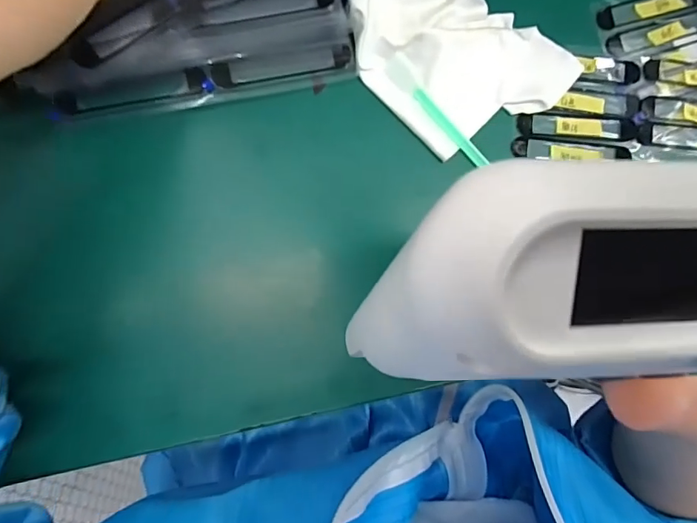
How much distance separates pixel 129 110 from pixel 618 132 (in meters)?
0.304

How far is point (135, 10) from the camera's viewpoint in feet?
0.785

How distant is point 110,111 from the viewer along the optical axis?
280 mm

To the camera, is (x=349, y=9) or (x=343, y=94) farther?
(x=343, y=94)

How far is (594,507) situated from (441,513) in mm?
104

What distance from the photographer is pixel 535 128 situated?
29.0cm

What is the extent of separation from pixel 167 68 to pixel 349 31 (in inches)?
3.98

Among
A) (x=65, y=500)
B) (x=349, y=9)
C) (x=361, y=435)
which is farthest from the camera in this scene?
(x=65, y=500)

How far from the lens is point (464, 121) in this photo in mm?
287

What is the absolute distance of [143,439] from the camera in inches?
11.19

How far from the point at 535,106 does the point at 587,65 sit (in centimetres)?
4.5

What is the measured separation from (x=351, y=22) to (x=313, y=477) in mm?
246

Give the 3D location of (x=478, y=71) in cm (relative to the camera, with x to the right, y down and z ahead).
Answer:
(8.2, -11.8, 27.7)

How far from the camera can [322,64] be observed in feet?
0.918

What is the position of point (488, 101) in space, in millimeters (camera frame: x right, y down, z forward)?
(89, -102, 283)

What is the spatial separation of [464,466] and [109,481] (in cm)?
48.1

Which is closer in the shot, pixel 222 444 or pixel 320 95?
pixel 320 95

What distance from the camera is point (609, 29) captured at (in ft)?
0.950

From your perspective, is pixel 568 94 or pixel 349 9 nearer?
pixel 349 9

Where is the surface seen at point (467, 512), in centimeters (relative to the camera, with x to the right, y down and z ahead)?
(7.4, 15.3, 28.4)

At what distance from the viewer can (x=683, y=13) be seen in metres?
0.285

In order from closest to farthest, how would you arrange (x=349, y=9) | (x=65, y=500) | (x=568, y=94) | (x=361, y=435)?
(x=349, y=9), (x=568, y=94), (x=361, y=435), (x=65, y=500)

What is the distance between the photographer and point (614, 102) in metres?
0.286
